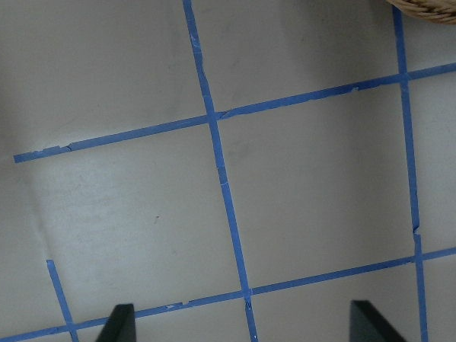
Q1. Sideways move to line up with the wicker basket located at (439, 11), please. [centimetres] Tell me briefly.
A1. Estimate: 20.5 cm to the right.

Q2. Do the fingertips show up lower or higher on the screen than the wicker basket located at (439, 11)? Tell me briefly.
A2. In the photo, the fingertips appear lower than the wicker basket located at (439, 11).

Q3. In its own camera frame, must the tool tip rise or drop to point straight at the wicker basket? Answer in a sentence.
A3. Head up to aim at the wicker basket.

